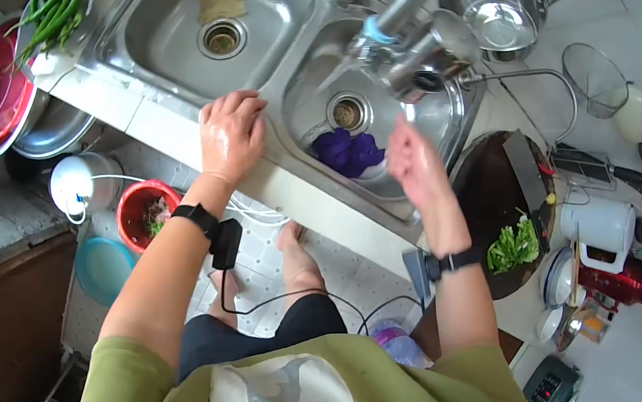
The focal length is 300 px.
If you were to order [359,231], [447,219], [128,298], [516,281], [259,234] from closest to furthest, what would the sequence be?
[128,298] → [447,219] → [359,231] → [516,281] → [259,234]

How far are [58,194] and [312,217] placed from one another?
3.082 feet

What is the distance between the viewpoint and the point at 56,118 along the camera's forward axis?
568 millimetres

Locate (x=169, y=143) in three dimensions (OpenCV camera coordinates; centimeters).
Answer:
(-23.2, -9.2, 41.5)

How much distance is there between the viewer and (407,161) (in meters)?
0.41

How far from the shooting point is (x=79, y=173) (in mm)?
757

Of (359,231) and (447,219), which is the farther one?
(359,231)

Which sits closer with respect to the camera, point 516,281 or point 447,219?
point 447,219

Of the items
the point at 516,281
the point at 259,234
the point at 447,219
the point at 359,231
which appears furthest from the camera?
the point at 259,234

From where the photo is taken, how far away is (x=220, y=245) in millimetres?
369

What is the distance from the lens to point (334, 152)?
24.37 inches

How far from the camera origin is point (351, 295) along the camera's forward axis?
1.42 meters

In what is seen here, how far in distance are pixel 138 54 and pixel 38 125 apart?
468mm

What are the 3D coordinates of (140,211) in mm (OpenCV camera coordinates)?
(-687, 32, 990)

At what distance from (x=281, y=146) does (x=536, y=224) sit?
0.60 m

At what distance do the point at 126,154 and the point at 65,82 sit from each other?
0.85 meters

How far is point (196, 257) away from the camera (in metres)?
0.33

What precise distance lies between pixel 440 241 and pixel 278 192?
26.9 centimetres

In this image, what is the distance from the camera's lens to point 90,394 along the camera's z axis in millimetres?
148

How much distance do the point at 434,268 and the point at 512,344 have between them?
755mm

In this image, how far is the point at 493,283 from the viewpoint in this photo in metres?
0.59

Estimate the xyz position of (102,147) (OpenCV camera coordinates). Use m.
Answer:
(-0.878, -0.235, 0.963)
